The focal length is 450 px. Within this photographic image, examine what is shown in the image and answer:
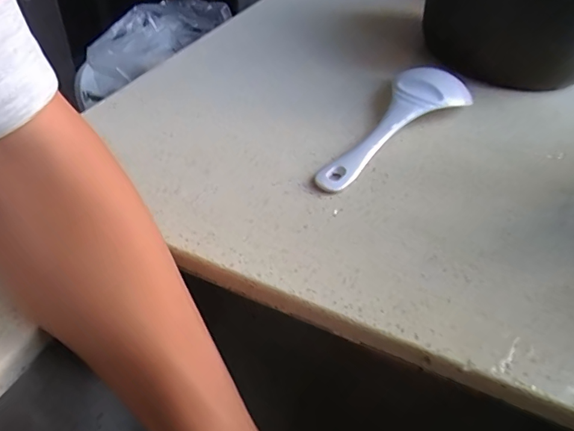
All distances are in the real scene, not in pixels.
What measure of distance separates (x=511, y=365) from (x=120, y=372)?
0.651 ft

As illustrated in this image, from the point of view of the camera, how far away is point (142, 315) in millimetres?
217

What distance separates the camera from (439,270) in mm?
285

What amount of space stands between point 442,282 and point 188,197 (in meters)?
0.173

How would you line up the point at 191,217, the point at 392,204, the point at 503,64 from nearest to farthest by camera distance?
the point at 191,217 → the point at 392,204 → the point at 503,64

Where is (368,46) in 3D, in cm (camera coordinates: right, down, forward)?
(12.0, -24.9, 67.2)

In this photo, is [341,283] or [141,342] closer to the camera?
[141,342]

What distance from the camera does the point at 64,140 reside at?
213 millimetres

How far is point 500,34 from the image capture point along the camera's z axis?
0.420 metres

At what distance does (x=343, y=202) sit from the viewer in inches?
12.68

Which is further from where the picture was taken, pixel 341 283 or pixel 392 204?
pixel 392 204

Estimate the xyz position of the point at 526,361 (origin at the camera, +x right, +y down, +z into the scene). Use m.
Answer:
(0.127, 0.078, 0.242)

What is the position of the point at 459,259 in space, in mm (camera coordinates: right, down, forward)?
(111, 29, 293)

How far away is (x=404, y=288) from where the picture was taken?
10.64 inches

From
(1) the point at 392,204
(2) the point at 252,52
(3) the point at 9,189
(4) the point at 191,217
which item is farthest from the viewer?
(2) the point at 252,52

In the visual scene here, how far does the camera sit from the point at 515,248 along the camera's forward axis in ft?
1.014

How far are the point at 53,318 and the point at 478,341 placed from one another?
217 millimetres

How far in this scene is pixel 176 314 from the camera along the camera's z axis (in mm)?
227

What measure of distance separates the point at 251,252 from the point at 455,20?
1.101ft

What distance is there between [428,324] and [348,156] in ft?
0.478

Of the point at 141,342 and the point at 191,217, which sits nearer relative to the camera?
the point at 141,342

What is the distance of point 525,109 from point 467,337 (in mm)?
307

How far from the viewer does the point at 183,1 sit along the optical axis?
62.9 cm
